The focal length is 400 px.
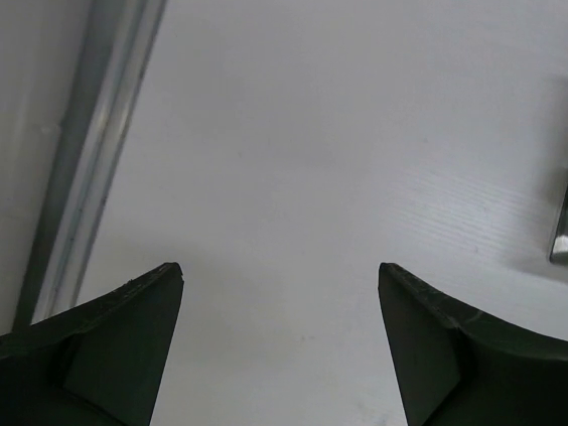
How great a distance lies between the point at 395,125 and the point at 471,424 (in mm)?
289

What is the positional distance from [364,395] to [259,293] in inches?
4.79

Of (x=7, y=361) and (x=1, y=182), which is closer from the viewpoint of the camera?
(x=7, y=361)

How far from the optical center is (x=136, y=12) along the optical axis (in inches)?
14.19

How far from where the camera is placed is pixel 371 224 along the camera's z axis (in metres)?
0.327

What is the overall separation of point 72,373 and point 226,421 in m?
0.291

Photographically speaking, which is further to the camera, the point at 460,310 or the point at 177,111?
the point at 177,111

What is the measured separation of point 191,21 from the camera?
35.0cm

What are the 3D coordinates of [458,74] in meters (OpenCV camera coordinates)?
(0.146, -0.116, 0.327)

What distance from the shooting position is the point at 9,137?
34.4 cm

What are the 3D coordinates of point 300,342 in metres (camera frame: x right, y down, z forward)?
(0.014, 0.109, 0.327)

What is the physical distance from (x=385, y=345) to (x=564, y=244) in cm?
16.8

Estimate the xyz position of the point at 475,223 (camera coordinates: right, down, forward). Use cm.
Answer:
(15.8, 0.8, 32.0)

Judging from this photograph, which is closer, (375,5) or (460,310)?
(460,310)

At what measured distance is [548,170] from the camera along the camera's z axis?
317mm

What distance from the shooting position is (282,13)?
343 millimetres

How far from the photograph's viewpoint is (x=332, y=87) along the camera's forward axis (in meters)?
0.336

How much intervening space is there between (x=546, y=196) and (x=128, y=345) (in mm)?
336

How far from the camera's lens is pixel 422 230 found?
1.060 ft

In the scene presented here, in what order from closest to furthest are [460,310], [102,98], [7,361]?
[7,361]
[460,310]
[102,98]

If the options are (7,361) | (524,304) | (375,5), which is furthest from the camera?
(375,5)

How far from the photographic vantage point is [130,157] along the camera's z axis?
1.144ft

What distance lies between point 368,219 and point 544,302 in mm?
159
